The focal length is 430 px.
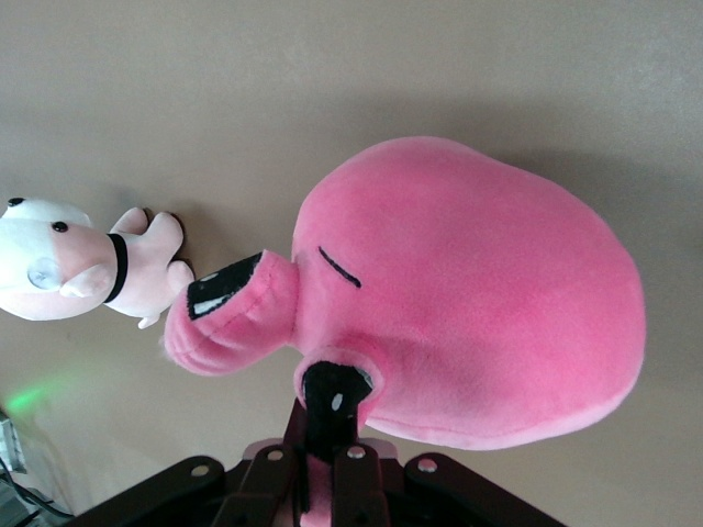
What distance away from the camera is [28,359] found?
2.535 ft

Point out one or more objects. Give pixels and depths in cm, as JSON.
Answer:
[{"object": "toy", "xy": [471, 295], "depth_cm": 15.9}]

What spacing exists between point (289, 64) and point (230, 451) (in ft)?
1.62

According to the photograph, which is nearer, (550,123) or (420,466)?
(420,466)

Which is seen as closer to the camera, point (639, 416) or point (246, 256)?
point (639, 416)

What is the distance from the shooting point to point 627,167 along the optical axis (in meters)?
0.27

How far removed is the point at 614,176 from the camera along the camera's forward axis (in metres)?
0.28

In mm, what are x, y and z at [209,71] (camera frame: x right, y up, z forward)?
(-135, 180, 393)

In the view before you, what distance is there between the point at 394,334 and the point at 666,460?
0.31 metres

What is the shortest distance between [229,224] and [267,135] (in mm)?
107

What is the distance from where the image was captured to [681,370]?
299mm

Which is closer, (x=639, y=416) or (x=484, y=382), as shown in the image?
(x=484, y=382)

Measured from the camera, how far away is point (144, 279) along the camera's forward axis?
442 millimetres

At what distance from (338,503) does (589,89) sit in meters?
0.29

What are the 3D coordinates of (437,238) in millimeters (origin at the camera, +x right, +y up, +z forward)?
(33, 11, 169)

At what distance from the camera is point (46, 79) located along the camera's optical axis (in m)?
0.50

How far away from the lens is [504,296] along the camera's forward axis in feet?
0.52

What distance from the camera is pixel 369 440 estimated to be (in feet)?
0.44
